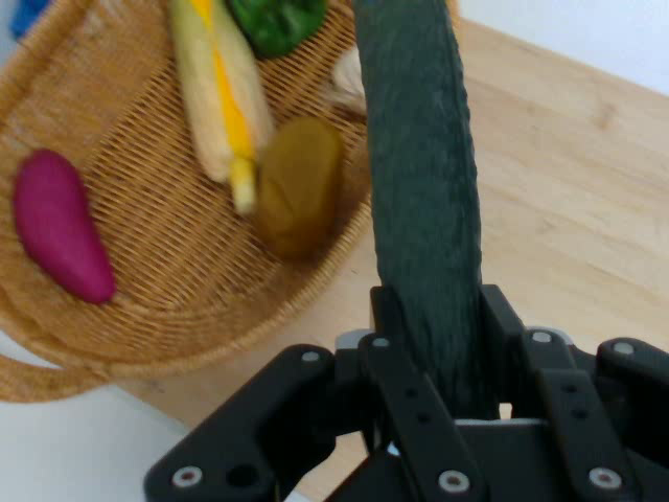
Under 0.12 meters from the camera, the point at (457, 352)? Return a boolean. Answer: False
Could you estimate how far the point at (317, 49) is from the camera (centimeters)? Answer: Looks like 48.5 centimeters.
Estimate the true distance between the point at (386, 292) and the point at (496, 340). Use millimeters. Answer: 35 millimeters or so.
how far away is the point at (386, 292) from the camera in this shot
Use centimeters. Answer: Depth: 18.5 centimeters.
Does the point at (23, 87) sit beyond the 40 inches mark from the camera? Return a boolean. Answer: False
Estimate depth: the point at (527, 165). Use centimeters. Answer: 44.6 centimeters from the camera.
